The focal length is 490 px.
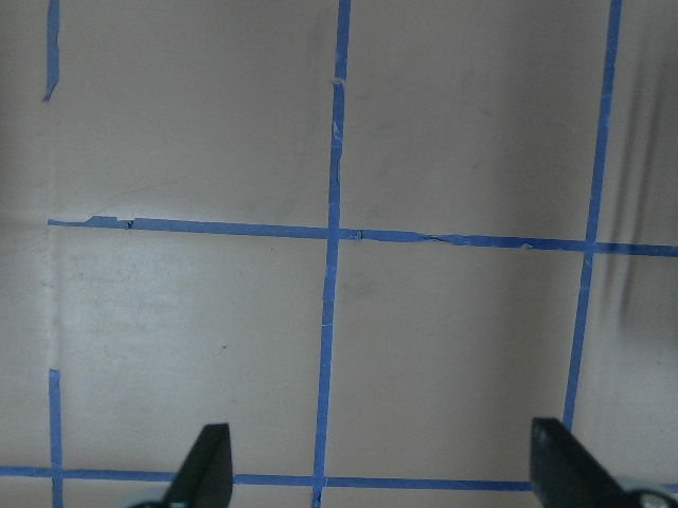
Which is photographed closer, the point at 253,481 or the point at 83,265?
the point at 83,265

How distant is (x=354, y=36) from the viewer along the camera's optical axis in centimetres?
41.7

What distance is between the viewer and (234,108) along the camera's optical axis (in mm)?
420

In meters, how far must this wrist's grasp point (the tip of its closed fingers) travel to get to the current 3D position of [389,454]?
0.339

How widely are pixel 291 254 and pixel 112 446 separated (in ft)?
0.808

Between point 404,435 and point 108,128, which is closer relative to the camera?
point 108,128

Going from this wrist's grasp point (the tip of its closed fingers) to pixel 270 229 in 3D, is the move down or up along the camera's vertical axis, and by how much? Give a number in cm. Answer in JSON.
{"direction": "up", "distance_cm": 7.9}

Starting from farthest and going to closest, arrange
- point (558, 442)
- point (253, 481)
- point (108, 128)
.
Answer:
point (253, 481)
point (108, 128)
point (558, 442)

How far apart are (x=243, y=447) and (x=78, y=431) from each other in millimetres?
152

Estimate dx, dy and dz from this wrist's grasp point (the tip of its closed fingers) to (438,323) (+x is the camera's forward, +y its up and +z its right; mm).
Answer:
(294, -7, 75)

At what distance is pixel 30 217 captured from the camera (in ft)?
1.392

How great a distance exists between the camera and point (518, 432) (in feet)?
1.548

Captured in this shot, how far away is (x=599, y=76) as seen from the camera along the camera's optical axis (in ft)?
1.414

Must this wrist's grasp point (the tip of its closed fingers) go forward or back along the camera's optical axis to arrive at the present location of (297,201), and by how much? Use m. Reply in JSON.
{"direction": "forward", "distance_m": 0.273}

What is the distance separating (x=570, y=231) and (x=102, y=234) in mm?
420

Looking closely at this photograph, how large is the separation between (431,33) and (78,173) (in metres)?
0.327

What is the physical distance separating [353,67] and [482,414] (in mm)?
341

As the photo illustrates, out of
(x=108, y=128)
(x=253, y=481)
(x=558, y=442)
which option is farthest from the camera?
(x=253, y=481)

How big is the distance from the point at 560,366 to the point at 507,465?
0.110 m

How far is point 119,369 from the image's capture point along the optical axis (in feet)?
1.461

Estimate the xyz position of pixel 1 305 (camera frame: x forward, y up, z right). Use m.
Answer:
(0.433, -0.049, -0.305)

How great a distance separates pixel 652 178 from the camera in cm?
44.5

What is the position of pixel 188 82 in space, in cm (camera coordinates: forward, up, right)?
(41.6, 14.4, -13.3)

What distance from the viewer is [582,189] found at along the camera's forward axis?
0.444 meters

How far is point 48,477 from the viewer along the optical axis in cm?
45.6

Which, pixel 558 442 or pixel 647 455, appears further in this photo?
pixel 647 455

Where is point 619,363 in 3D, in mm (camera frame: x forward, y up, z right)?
(467, -108, 262)
